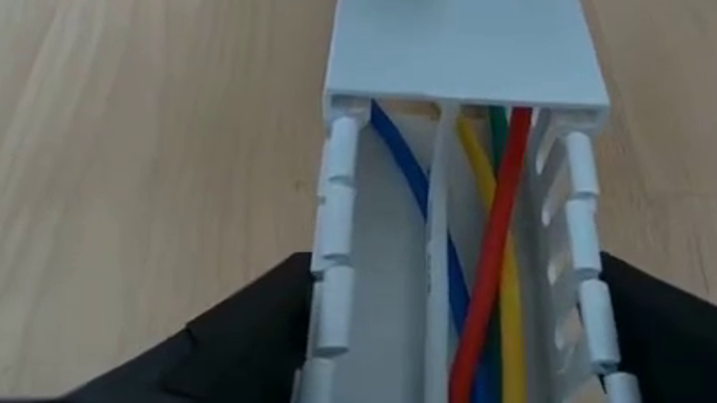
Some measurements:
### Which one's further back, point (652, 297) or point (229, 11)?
point (229, 11)

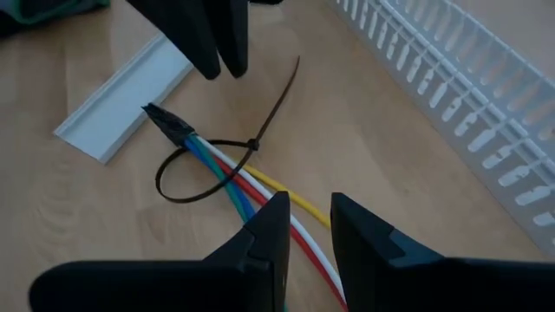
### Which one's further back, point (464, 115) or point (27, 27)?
point (27, 27)

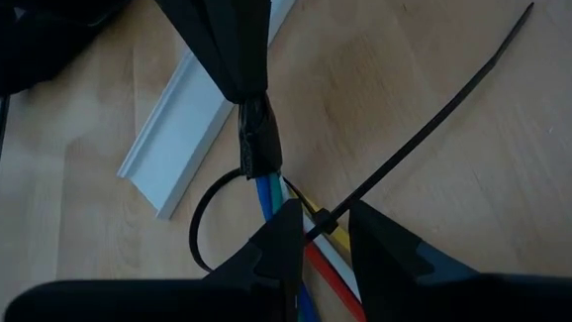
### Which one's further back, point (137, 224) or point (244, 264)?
point (137, 224)

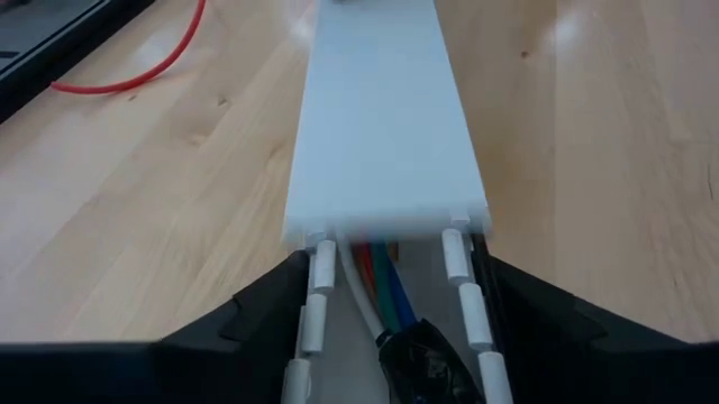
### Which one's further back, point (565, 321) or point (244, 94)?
point (244, 94)

